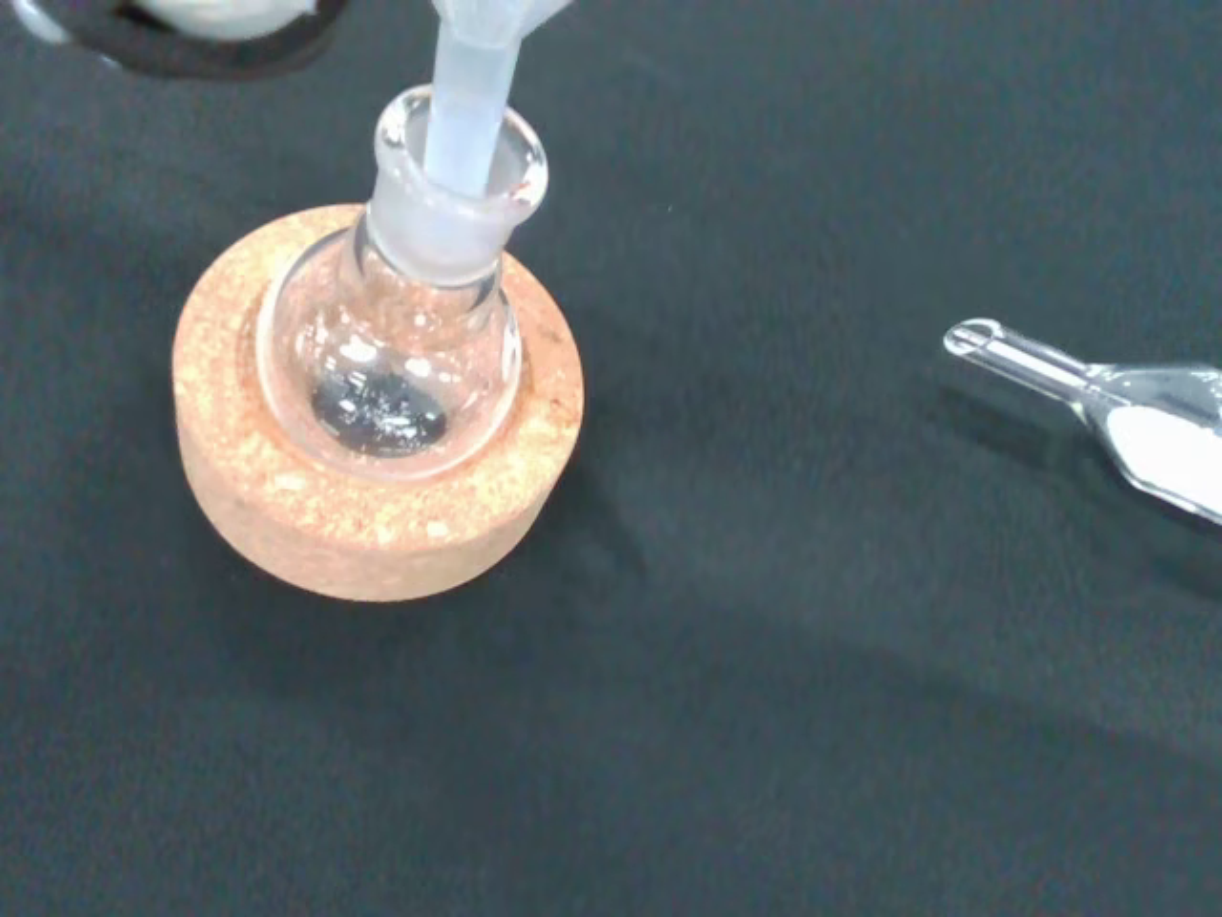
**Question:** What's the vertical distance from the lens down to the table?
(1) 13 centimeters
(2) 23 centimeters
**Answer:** 2

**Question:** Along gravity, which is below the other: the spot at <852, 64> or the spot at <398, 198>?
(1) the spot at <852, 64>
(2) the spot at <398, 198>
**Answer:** 1

